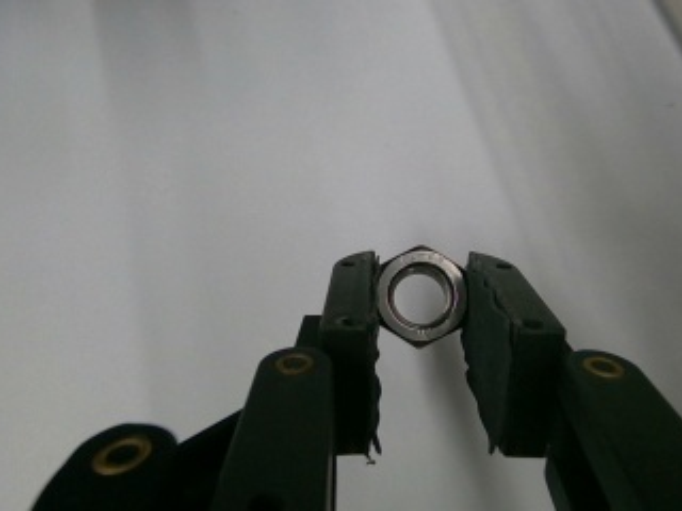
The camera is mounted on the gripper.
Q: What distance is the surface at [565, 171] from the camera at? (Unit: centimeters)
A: 13.4
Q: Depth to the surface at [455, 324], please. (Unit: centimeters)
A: 9.3
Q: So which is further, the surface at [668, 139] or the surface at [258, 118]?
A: surface at [258, 118]
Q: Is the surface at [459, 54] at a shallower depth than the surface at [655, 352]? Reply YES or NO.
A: NO
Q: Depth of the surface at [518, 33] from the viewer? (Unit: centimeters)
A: 14.9
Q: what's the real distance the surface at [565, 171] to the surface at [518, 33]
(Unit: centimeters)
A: 5.2
